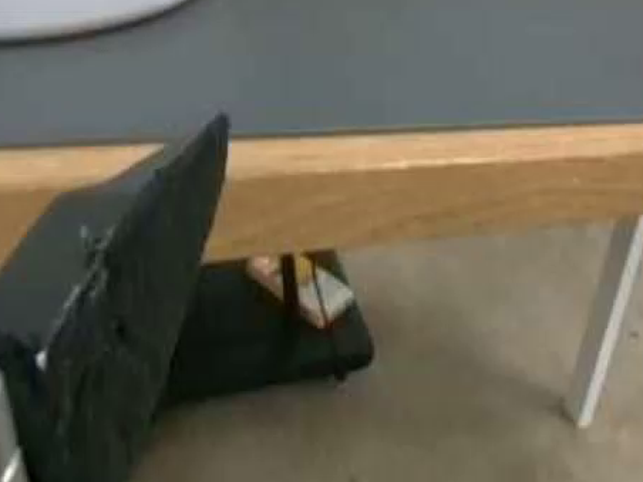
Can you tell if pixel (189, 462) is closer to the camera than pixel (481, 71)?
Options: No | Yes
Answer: No
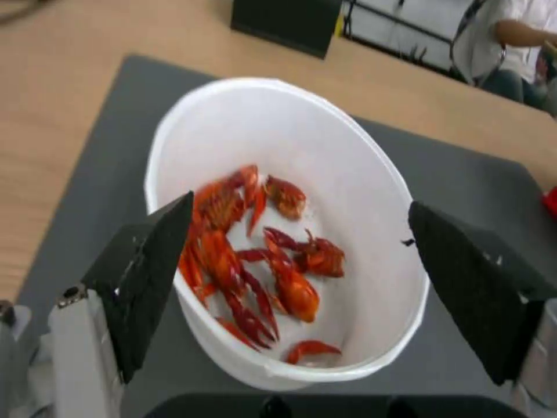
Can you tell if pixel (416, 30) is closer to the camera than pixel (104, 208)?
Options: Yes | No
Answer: No
